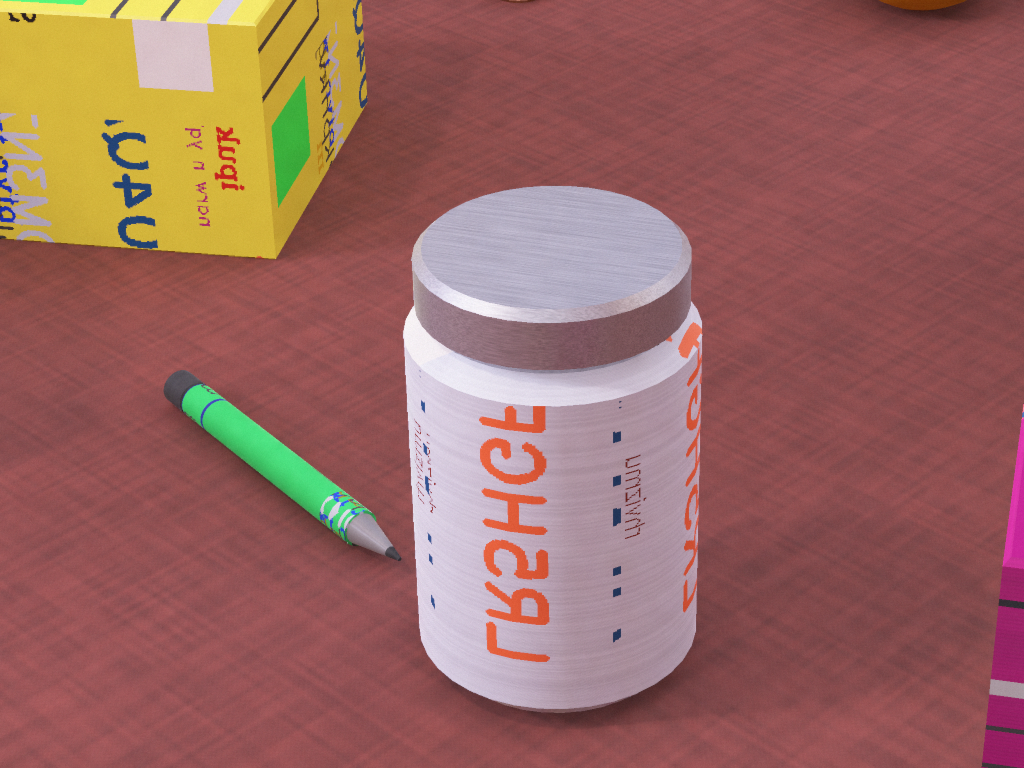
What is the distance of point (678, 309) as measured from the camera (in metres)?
0.489

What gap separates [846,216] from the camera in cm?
73.0

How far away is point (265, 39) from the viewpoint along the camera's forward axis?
2.245 ft

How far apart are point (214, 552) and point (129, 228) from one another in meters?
0.165

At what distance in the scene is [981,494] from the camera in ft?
1.966

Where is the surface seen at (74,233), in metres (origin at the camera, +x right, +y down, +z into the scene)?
(-0.133, -0.046, 0.723)

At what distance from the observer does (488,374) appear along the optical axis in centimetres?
48.5

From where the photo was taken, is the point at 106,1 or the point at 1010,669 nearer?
the point at 1010,669

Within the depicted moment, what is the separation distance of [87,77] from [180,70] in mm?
29

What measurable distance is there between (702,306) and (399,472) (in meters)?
0.118

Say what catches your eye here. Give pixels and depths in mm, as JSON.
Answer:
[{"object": "jar", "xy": [554, 445], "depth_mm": 485}]

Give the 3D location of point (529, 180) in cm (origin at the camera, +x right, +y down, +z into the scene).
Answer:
(0.6, -6.5, 75.6)

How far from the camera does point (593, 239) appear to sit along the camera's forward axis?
1.636 feet

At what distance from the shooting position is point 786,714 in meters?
0.527

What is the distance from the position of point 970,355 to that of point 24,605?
0.874 feet

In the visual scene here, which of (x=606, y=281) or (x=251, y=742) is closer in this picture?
(x=606, y=281)

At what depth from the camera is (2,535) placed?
0.594 meters
